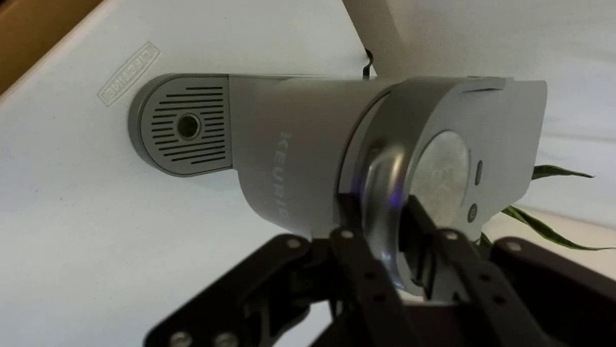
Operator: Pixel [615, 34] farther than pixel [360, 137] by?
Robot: 43.9 cm
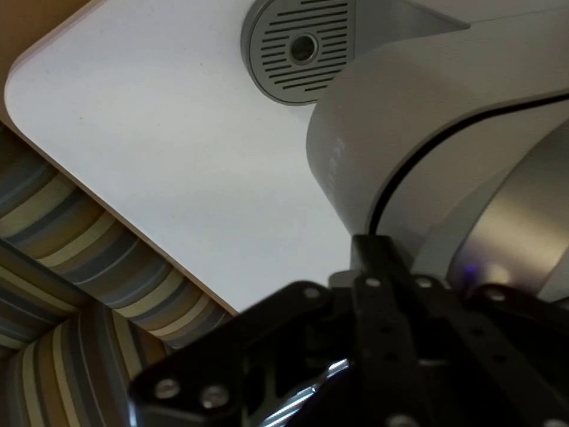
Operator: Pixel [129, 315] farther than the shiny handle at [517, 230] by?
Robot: 52.7 cm
